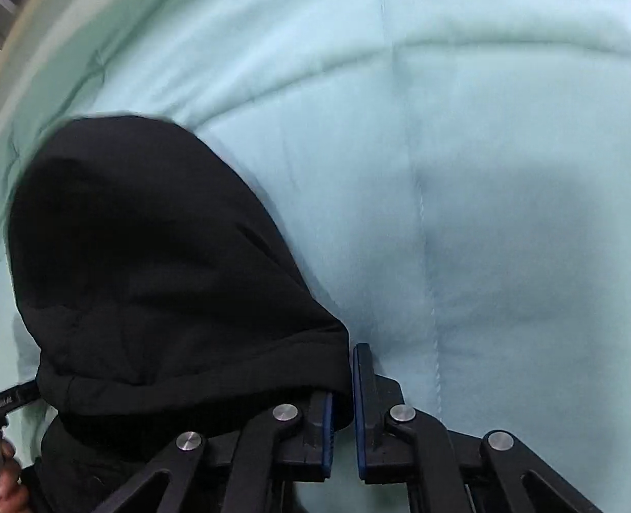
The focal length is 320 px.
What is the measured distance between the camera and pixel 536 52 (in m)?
0.087

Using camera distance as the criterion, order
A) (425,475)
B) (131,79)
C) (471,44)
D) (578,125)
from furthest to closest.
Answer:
(131,79) > (471,44) > (578,125) > (425,475)

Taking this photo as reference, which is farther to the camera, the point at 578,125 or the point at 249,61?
the point at 249,61

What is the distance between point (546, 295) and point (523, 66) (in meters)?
0.092

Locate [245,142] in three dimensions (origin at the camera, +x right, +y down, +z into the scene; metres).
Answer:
(-0.032, -0.050, 0.130)

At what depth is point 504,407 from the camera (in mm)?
66

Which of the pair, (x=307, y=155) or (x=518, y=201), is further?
(x=307, y=155)

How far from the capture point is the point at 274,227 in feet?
0.389

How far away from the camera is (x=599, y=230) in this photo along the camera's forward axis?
6.6 centimetres

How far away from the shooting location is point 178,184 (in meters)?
0.125

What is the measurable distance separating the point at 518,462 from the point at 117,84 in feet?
1.218

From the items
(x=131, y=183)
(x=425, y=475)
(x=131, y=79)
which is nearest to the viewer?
(x=425, y=475)

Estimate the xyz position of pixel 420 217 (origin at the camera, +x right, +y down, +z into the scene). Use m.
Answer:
(0.032, -0.012, 0.091)

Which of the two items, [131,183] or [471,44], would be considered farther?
[131,183]

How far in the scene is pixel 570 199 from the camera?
7.2 cm

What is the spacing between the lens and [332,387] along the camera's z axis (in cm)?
8.9

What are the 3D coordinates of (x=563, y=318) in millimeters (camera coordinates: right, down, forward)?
(68, 16, 66)

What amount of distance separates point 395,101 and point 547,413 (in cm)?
11.7

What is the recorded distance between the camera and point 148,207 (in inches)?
4.92

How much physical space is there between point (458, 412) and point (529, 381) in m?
0.022

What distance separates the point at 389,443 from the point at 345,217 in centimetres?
6.9

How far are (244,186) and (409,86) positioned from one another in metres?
0.077

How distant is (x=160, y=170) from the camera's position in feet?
0.415
